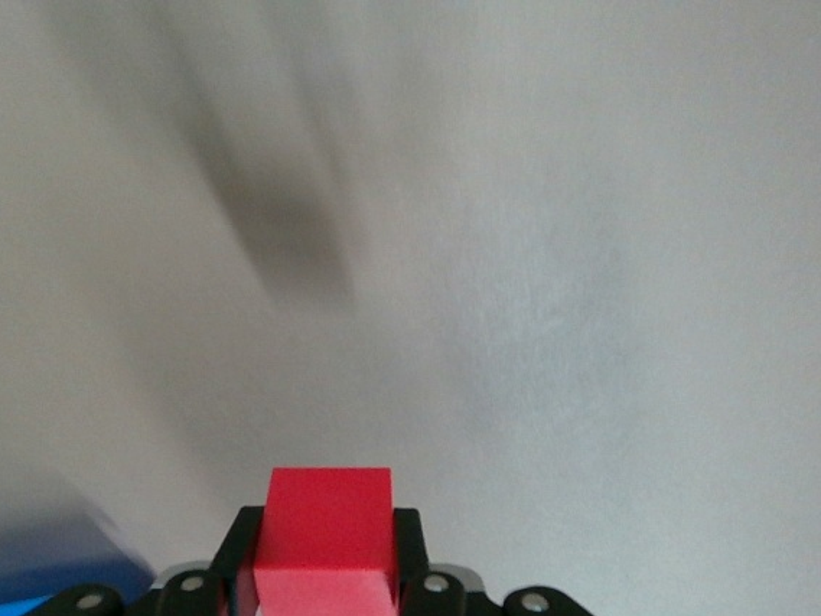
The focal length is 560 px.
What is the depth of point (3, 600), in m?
0.38
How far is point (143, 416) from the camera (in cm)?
27.7
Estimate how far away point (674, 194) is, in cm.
18.9
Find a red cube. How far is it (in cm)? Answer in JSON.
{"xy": [325, 570], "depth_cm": 12.6}
